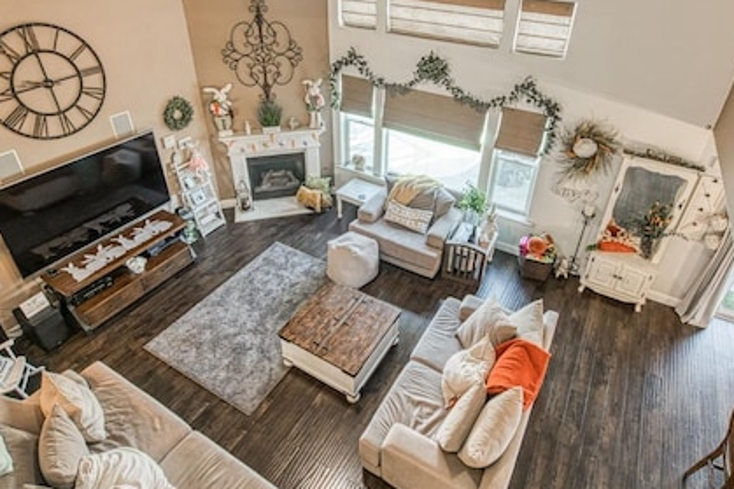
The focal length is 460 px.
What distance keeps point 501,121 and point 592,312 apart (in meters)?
2.39

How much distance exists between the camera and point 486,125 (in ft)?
17.4

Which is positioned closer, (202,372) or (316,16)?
(202,372)

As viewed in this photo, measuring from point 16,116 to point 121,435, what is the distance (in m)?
3.00

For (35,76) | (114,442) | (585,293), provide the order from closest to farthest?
1. (114,442)
2. (35,76)
3. (585,293)

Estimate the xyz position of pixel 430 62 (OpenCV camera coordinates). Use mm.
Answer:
(744, -2144, 5194)

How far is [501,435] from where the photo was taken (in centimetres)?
313

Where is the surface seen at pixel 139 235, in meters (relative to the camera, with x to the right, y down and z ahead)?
(-2.53, -0.13, 5.36)

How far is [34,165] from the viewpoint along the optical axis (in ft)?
15.0

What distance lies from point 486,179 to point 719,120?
2.43 metres

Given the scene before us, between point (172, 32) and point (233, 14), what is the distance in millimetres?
727

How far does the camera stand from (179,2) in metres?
5.23

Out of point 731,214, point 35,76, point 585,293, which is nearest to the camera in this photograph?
point 731,214

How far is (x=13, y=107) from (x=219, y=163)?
2.51 metres

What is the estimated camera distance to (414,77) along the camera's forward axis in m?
5.42

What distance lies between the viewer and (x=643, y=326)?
503cm

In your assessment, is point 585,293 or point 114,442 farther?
point 585,293

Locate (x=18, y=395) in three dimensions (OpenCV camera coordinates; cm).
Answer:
(-300, 127, 436)

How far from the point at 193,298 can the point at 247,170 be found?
195 centimetres

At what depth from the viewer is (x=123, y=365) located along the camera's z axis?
15.4 ft

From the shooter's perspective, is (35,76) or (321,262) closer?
(35,76)

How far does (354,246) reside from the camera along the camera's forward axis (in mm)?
5308

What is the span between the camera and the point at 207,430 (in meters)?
4.17
